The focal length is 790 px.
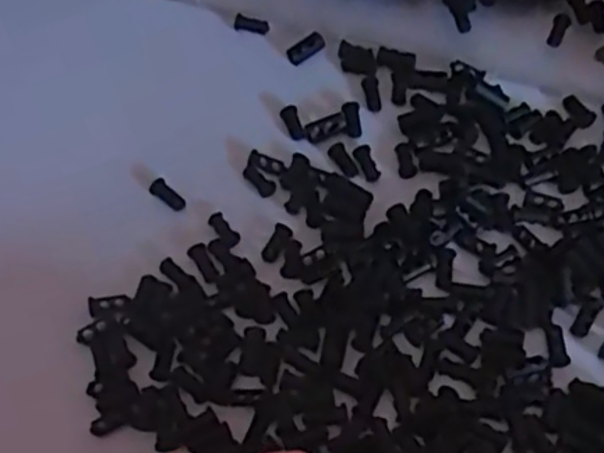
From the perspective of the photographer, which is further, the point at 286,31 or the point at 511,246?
the point at 286,31

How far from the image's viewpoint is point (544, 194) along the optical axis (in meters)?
0.336

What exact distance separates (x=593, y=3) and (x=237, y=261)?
0.210 meters

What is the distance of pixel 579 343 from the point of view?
30.2 centimetres

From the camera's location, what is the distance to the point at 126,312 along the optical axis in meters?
0.320

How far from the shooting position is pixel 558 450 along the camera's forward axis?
280 mm

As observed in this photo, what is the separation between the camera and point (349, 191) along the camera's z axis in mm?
341

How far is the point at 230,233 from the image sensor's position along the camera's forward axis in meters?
0.334

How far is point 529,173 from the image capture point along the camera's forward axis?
0.342m

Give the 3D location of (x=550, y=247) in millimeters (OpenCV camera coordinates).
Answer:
(101, 9, 322)

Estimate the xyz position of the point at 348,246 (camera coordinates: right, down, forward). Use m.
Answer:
(0.019, 0.008, 0.328)

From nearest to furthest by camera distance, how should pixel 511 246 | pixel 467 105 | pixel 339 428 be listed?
pixel 339 428
pixel 511 246
pixel 467 105

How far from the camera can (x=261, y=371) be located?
11.98 inches

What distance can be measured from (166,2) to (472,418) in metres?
0.258

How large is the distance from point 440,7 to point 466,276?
0.142m

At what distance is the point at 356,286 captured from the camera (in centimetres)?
31.8

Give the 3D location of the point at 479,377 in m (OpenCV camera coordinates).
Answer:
(0.067, 0.057, 0.296)

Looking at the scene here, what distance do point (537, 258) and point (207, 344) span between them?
0.450 feet

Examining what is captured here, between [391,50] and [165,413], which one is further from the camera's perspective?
[391,50]

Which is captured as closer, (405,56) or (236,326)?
(236,326)

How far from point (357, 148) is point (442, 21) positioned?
0.266 ft

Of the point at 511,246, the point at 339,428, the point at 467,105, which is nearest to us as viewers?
the point at 339,428

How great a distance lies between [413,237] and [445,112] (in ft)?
0.226
